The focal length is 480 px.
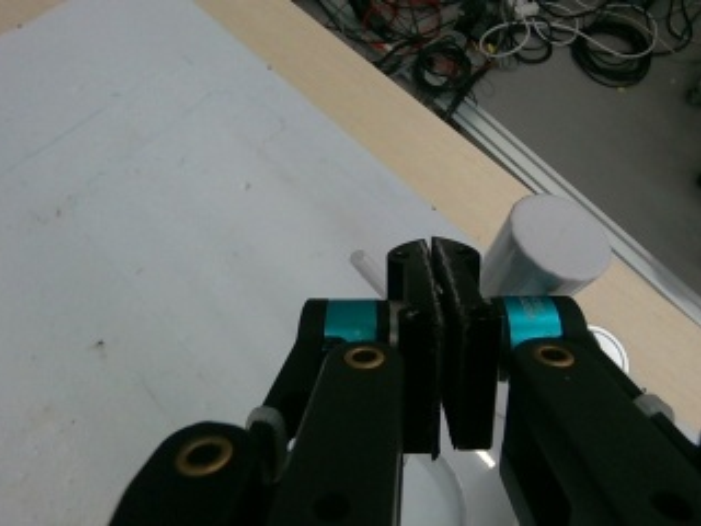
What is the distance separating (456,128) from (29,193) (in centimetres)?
99.4

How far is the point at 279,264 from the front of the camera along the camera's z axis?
0.35 meters

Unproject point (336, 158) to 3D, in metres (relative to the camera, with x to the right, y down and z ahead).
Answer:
(-0.011, -0.084, 0.385)

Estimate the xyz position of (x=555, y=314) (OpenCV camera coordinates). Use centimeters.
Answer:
(3.7, 0.9, 8.3)

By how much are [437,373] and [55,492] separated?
31.7 centimetres

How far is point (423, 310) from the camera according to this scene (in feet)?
0.28

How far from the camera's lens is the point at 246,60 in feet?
1.40

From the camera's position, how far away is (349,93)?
418 millimetres

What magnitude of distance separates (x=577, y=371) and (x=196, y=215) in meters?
0.34

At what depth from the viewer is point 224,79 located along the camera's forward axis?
16.49 inches

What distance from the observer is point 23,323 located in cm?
34.2

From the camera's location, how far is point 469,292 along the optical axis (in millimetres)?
88

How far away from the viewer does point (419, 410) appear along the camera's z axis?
3.32 inches

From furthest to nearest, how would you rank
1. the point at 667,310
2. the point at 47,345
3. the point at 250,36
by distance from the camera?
the point at 250,36 > the point at 667,310 > the point at 47,345

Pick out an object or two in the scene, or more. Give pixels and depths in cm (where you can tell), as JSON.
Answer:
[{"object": "post", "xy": [548, 242]}, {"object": "thin white peg", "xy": [366, 266]}, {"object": "desk", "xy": [397, 121], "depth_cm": 40.8}, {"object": "white mat", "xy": [101, 207], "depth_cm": 37.5}]

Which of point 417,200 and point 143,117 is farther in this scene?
point 143,117

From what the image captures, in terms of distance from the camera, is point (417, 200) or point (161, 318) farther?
point (417, 200)

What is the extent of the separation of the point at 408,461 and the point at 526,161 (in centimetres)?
100.7
